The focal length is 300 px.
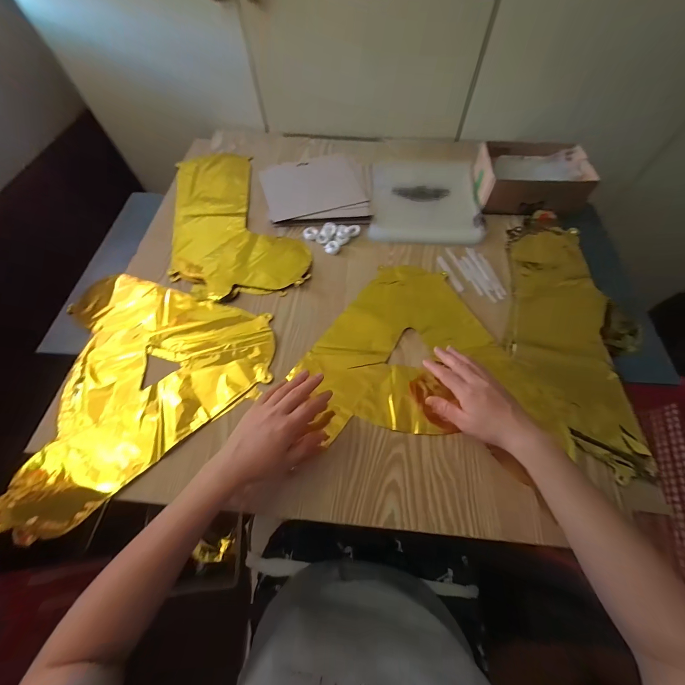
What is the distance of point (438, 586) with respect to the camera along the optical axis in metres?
0.44

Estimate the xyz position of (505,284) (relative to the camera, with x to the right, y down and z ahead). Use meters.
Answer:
(0.278, -0.098, 0.506)

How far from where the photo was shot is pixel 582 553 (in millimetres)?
299

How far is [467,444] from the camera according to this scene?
38.7 cm

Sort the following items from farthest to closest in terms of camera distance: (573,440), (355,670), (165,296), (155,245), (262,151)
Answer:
(262,151)
(155,245)
(165,296)
(573,440)
(355,670)

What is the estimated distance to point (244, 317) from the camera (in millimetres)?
484

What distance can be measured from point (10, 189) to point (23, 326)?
368 millimetres

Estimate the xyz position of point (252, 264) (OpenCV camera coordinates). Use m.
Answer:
(-0.162, -0.140, 0.534)

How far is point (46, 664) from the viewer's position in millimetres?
238

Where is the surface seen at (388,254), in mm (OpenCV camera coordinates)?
(84, -163, 546)

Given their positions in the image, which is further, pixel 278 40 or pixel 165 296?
pixel 278 40

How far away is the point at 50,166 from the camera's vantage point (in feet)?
2.82

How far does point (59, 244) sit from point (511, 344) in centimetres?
130.2

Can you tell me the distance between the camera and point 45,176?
85.6cm

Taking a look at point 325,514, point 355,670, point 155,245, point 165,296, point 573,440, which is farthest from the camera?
point 155,245

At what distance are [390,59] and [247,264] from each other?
503 mm

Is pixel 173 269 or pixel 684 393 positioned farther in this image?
pixel 684 393

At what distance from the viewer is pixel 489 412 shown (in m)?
0.34

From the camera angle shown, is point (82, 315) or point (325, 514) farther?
point (82, 315)

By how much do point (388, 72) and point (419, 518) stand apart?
0.80 m

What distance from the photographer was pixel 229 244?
1.837 ft

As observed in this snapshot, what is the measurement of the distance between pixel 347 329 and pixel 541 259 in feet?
1.32

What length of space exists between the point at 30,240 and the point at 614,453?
4.553 ft
